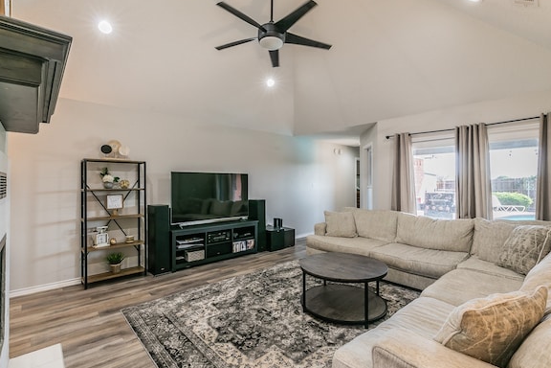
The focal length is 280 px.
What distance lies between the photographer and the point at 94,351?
7.55 ft

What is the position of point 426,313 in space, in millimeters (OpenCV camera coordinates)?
(1022, 876, 1892)

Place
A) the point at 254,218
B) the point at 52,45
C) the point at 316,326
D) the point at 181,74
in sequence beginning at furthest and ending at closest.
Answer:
the point at 254,218 > the point at 181,74 > the point at 316,326 > the point at 52,45

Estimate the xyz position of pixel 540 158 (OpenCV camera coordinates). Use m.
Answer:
(3.06, -0.29, 3.16)

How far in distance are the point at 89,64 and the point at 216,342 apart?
3525 millimetres

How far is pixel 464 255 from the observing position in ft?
10.7

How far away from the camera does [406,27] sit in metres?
3.25

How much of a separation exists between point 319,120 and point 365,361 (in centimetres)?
469

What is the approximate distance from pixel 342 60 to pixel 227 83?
186 centimetres

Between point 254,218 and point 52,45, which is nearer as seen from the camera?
point 52,45

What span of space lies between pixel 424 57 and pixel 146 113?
4016mm

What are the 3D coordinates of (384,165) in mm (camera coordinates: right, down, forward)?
(1862, -322, 4770)

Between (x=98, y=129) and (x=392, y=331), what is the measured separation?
169 inches

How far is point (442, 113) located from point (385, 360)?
3.92 metres

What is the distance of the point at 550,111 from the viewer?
3161 mm

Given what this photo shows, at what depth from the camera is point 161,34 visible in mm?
3506

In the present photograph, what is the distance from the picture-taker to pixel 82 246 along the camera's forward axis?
3838mm

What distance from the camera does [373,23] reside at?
11.2 ft

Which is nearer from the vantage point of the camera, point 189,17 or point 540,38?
point 540,38

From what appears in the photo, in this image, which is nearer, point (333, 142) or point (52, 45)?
point (52, 45)

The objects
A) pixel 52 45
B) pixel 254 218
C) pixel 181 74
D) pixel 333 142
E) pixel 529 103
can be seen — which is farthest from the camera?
pixel 333 142

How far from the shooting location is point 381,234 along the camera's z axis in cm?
416

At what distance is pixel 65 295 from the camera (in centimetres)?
345
